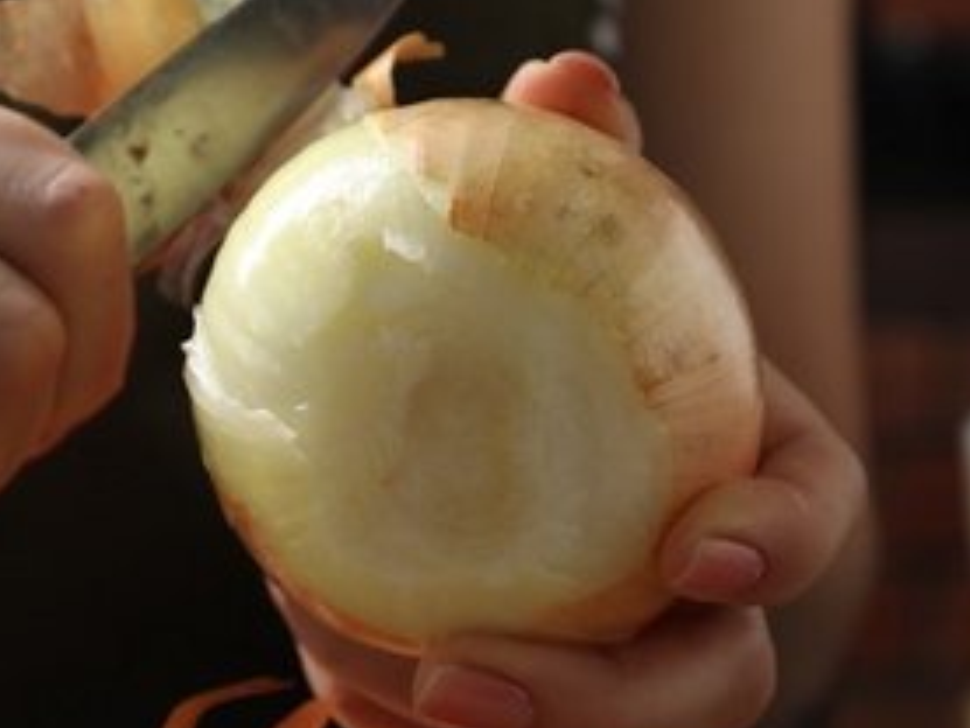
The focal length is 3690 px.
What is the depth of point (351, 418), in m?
0.572
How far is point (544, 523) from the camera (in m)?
0.579
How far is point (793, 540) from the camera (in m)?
0.594
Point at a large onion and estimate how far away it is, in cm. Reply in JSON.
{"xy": [467, 372], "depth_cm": 56.9}
